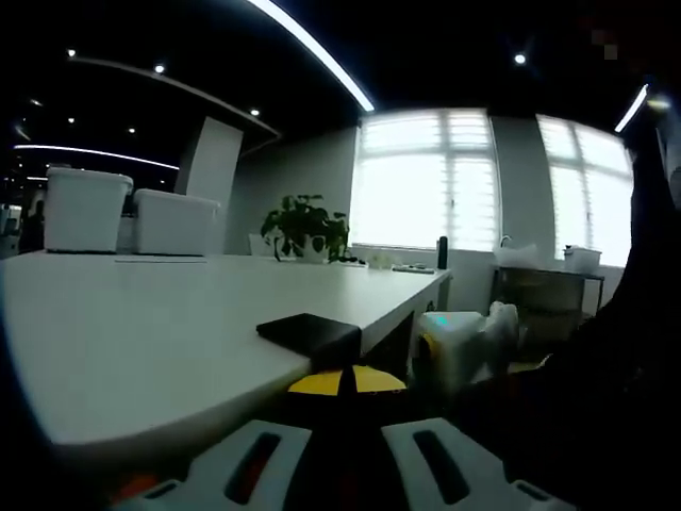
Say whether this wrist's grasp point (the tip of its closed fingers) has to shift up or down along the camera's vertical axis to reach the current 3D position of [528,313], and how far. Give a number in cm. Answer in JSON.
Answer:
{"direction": "down", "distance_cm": 41.7}

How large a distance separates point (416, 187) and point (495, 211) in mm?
921

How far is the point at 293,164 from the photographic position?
320.2 centimetres

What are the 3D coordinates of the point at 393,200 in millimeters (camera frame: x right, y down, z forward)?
(523, -673, 2472)

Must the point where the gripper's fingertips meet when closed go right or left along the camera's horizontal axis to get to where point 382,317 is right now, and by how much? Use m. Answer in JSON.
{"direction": "right", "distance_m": 0.034}

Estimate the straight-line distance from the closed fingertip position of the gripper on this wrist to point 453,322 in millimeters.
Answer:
83

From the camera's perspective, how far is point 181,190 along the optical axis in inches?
93.28

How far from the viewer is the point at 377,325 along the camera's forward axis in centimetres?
18.5

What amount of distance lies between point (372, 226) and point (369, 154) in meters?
0.943

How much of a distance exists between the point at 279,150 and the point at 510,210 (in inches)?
138.32

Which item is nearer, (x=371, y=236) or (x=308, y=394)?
(x=308, y=394)

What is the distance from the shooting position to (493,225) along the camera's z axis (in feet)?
6.385

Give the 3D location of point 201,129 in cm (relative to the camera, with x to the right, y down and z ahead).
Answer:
(-203.0, -181.1, 223.5)

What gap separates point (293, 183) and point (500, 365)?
134.73 inches

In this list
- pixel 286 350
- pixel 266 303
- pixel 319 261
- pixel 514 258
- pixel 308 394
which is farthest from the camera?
pixel 514 258

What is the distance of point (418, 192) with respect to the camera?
233.3 cm

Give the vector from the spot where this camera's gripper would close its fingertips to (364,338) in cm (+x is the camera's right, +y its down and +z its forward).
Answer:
(1.5, 0.8, 3.6)

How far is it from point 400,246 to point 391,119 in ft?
5.566

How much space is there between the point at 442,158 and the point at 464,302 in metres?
1.603

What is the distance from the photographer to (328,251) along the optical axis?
1.075m

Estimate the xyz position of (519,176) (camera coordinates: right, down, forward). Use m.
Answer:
(1.868, -0.903, 1.771)

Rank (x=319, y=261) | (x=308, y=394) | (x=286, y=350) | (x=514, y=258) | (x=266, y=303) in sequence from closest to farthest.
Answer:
(x=308, y=394) < (x=286, y=350) < (x=266, y=303) < (x=319, y=261) < (x=514, y=258)

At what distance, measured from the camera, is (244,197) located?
12.362 feet

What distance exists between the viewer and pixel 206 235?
32.81 inches

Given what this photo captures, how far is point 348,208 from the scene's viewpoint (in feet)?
8.869

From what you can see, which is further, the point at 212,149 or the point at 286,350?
the point at 212,149

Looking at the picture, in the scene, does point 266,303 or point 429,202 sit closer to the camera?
point 266,303
